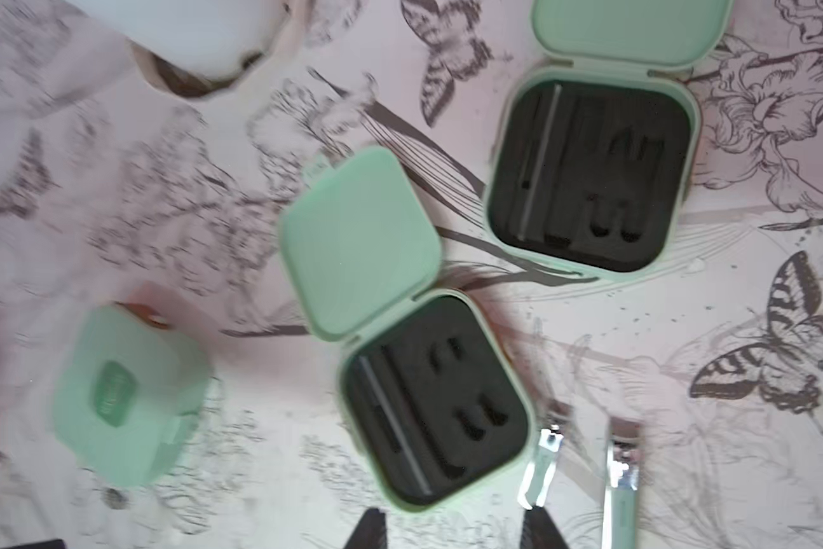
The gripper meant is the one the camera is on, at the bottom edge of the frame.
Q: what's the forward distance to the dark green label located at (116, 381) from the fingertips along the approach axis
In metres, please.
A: About 0.191 m.
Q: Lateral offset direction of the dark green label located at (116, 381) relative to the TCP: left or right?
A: I'm going with left.
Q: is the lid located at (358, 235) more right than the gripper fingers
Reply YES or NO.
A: NO
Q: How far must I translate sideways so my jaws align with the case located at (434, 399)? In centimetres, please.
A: Should be 1.3 cm to the left.
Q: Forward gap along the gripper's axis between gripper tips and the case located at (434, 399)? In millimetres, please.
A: About 145 mm along the axis.
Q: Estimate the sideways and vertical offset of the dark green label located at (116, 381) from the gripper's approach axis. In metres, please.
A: You'd move 0.253 m to the left and 0.113 m down.
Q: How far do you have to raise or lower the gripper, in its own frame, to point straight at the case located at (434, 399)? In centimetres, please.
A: In the gripper's frame, the vertical correction needed to align with the case located at (434, 399) is 8.8 cm down.
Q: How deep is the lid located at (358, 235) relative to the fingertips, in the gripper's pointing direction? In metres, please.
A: About 0.221 m, forward only.
